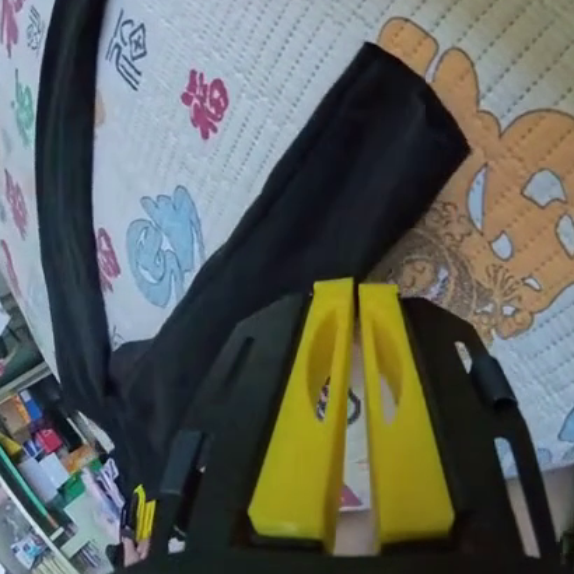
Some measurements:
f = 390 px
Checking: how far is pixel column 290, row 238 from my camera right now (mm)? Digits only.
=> 292
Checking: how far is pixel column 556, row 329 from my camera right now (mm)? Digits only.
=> 207
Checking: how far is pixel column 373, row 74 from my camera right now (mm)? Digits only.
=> 213
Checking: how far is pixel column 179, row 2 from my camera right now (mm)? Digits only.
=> 284
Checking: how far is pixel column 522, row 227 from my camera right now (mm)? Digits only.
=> 199
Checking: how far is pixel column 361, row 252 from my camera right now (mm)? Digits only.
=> 259
